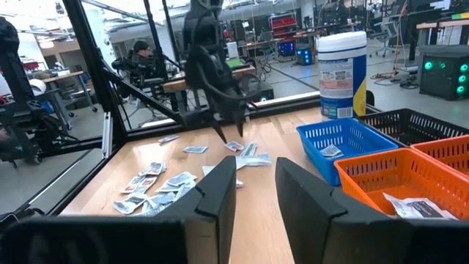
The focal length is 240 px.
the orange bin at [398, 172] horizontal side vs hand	right
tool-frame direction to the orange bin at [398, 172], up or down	down
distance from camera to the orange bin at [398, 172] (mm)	354
